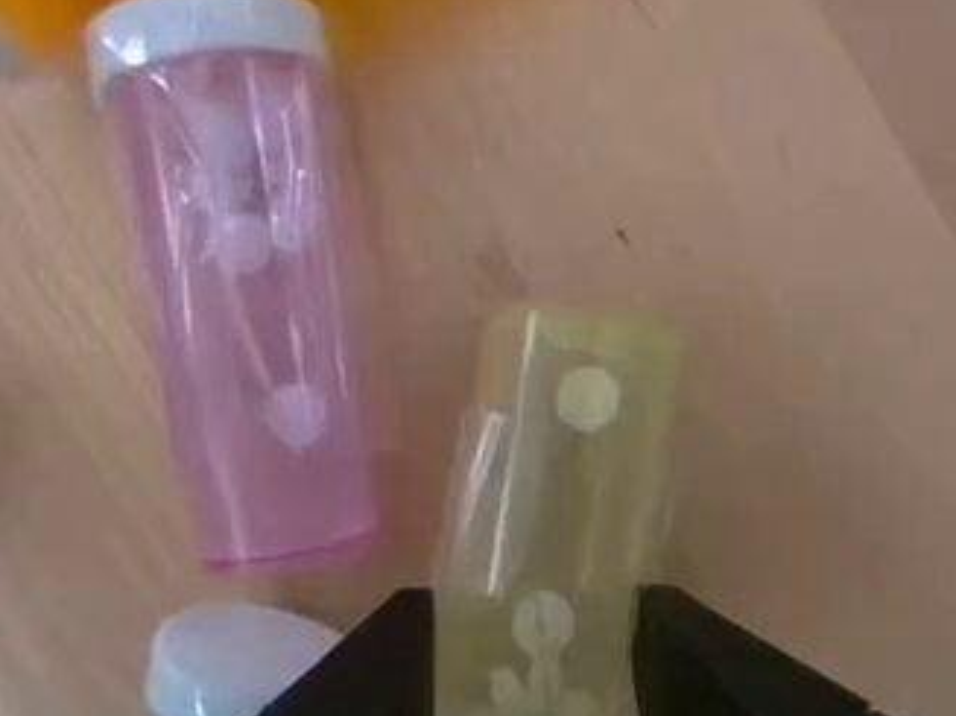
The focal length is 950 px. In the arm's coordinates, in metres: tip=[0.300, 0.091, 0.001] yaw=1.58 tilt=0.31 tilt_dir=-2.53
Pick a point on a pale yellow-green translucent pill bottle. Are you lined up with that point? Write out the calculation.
Pale yellow-green translucent pill bottle: at (536, 594)
Where the gripper would land: (554, 625)
Gap right in the picture: about -0.002 m
Gap up in the picture: about 0.004 m
Picture right, in the arm's axes = (cos(yaw), sin(yaw)) = (cos(1.58), sin(1.58)) = (-0.009, 1.000)
Picture up, in the arm's axes = (-sin(yaw), cos(yaw)) = (-1.000, -0.009)
Move = gap right * picture right + gap up * picture up = -0.002 * (-0.009, 1.000) + 0.004 * (-1.000, -0.009) = (-0.004, -0.002) m
Goal = tip + move = (0.300, 0.091) + (-0.004, -0.002) = (0.296, 0.089) m
Distance to move = sqrt((-0.004)^2 + (-0.002)^2) = 0.004 m
Lined up (within 0.02 m)? 0.004 < 0.02, so yes
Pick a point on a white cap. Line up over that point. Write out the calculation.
White cap: at (211, 30)
Where the gripper would land: (554, 625)
Gap right in the picture: about -0.034 m
Gap up in the picture: about 0.064 m
Picture right, in the arm's axes = (cos(yaw), sin(yaw)) = (cos(1.58), sin(1.58)) = (-0.009, 1.000)
Picture up, in the arm's axes = (-sin(yaw), cos(yaw)) = (-1.000, -0.009)
Move = gap right * picture right + gap up * picture up = -0.034 * (-0.009, 1.000) + 0.064 * (-1.000, -0.009) = (-0.064, -0.035) m
Goal = tip + move = (0.300, 0.091) + (-0.064, -0.035) = (0.236, 0.056) m
Distance to move = sqrt((-0.064)^2 + (-0.035)^2) = 0.073 m
Lined up before the move (within 0.02 m)? 0.073 >= 0.02, so no
